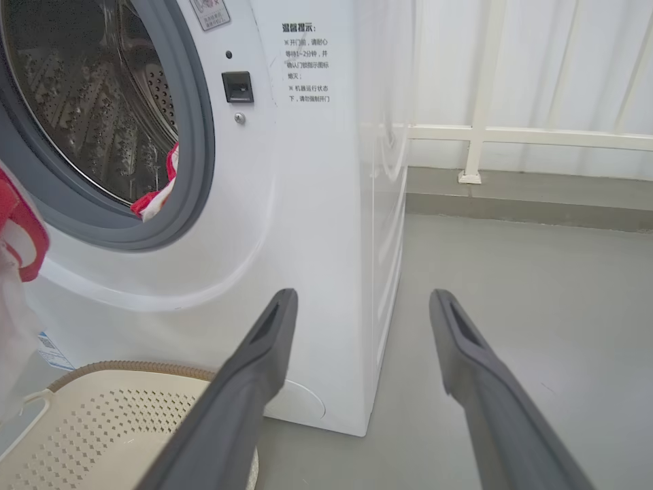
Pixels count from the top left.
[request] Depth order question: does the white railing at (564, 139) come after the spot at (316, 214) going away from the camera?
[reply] Yes.
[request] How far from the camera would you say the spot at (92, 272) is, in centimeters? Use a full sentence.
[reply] The distance from the camera to the spot at (92, 272) is 44.3 cm.
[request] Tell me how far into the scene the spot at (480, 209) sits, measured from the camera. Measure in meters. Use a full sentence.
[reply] The spot at (480, 209) lies at roughly 1.032 m from the camera.
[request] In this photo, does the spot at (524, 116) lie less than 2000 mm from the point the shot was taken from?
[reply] Yes.
